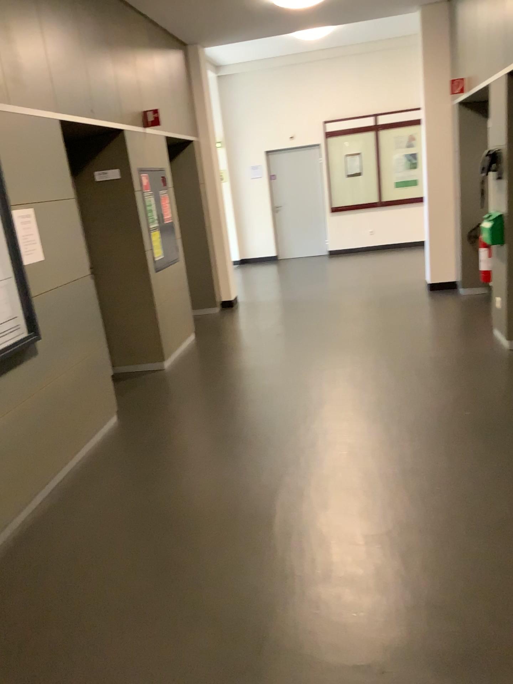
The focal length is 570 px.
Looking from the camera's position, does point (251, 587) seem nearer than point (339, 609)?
No

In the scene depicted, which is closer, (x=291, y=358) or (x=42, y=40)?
(x=42, y=40)

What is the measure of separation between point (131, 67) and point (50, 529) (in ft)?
12.7

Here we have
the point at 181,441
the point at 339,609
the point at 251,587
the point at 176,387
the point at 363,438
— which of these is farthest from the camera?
the point at 176,387

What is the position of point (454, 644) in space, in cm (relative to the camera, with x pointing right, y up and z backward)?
(67, -105, -192)

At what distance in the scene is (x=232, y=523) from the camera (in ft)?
8.98

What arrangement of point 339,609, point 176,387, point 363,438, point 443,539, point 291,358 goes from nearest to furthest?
1. point 339,609
2. point 443,539
3. point 363,438
4. point 176,387
5. point 291,358

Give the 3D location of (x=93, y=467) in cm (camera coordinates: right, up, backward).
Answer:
(-99, -82, -348)

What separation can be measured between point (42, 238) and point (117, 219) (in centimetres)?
156

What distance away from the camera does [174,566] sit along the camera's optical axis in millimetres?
2469

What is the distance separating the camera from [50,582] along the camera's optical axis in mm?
2463

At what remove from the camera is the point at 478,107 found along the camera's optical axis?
4887 mm

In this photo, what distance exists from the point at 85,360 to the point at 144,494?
1.14 m

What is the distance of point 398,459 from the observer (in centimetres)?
314

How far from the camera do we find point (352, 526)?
2.61 meters

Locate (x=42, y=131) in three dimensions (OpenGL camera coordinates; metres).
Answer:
(-1.28, 1.23, -3.42)

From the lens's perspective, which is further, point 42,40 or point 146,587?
point 42,40

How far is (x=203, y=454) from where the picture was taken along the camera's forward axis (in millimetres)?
3477

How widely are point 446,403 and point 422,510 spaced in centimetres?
125

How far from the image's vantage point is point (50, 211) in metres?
3.47

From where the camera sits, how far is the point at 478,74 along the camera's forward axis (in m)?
4.50

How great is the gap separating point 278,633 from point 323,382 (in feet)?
8.16

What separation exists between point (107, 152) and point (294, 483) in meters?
3.23
